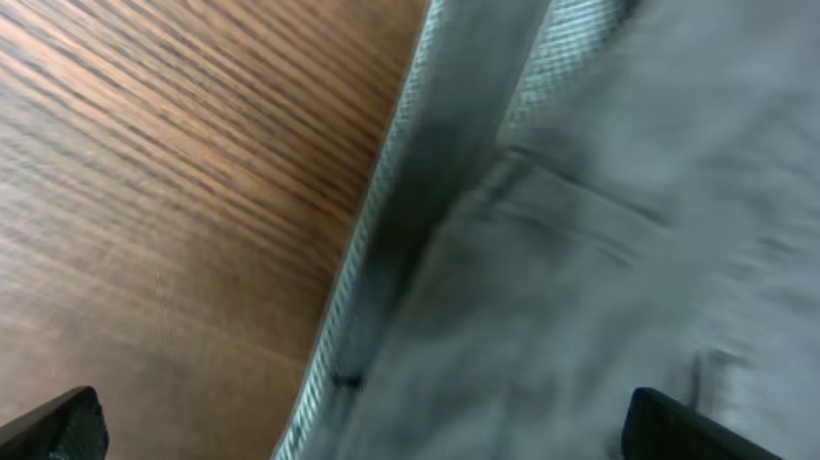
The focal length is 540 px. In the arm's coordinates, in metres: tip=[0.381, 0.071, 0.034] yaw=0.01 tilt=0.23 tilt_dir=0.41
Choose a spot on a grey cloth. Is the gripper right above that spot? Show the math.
Grey cloth: at (656, 239)
Where the gripper would land: (328, 300)
Gap right in the picture ≈ 0.095 m
Gap up in the picture ≈ 0.008 m
Picture right, in the arm's axes = (cos(yaw), sin(yaw)) = (cos(0.01), sin(0.01)) = (1.000, 0.010)
Picture up, in the arm's axes = (-sin(yaw), cos(yaw)) = (-0.010, 1.000)
Move = gap right × picture right + gap up × picture up = 0.095 × (1.000, 0.010) + 0.008 × (-0.010, 1.000) = (0.095, 0.009) m
Target = tip + move = (0.381, 0.071) + (0.095, 0.009) = (0.476, 0.080) m
Distance to move = √(0.095² + 0.009²) = 0.095 m
Lined up (within 0.02 m)? 0.095 ≥ 0.02, so no
